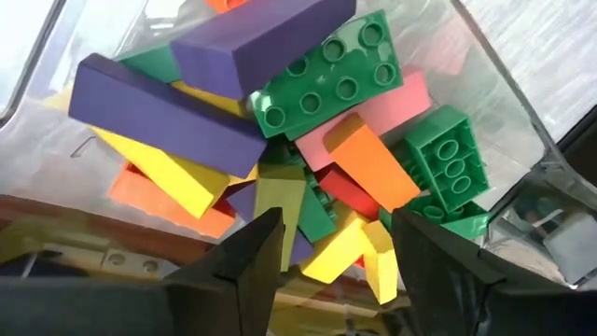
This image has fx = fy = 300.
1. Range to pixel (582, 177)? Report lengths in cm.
Maybe 27.9 cm.
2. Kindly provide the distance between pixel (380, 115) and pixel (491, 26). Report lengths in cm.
They're about 10.0 cm apart.
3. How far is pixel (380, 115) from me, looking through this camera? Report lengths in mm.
The depth is 164 mm.
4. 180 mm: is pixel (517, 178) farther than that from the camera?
yep
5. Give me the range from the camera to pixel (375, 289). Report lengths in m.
The camera is 0.222 m from pixel (375, 289).
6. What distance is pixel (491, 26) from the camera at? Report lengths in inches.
The depth is 7.4 in.
